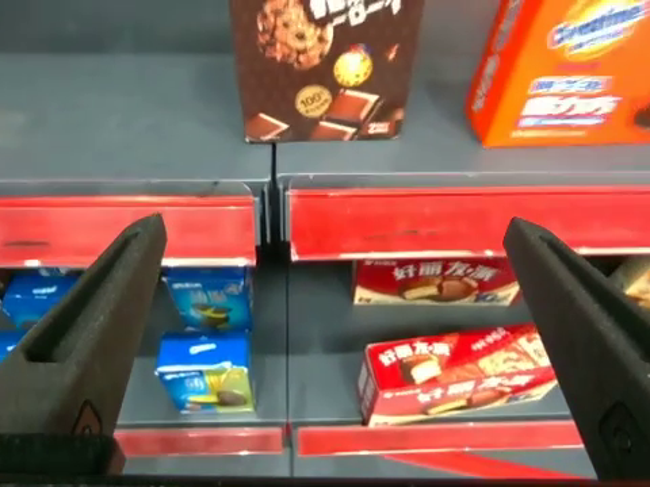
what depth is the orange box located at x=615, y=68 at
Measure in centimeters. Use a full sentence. The camera is separated from the orange box located at x=615, y=68 by 22.8cm.
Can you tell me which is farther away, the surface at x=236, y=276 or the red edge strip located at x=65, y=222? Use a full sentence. Comparing how far the surface at x=236, y=276 and the red edge strip located at x=65, y=222 are from the camera, the farther is the surface at x=236, y=276.
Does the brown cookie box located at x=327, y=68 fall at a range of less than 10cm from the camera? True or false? false
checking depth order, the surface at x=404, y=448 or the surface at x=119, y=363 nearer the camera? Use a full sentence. Between the surface at x=404, y=448 and the surface at x=119, y=363, the one more in the foreground is the surface at x=119, y=363.
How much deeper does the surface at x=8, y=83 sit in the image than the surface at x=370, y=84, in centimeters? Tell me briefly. Depth-wise, the surface at x=8, y=83 exceeds the surface at x=370, y=84 by 6.0cm.
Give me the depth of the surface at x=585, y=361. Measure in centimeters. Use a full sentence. Looking through the camera, the surface at x=585, y=361 is about 9.0cm away.
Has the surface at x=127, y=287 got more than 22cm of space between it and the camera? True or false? false
